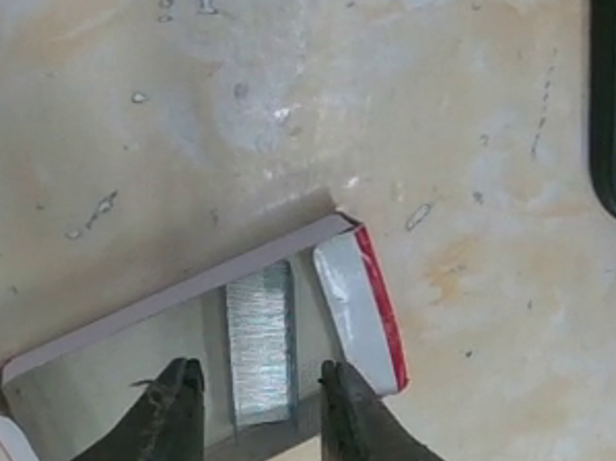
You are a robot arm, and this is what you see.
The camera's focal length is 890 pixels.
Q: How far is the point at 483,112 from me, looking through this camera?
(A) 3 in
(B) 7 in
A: B
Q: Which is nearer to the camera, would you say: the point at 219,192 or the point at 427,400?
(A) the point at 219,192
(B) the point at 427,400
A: A
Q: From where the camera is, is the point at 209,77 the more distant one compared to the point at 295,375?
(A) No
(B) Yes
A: A
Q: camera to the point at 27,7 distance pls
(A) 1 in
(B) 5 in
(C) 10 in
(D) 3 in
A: B
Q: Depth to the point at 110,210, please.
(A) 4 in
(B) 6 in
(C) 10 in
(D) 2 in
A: B
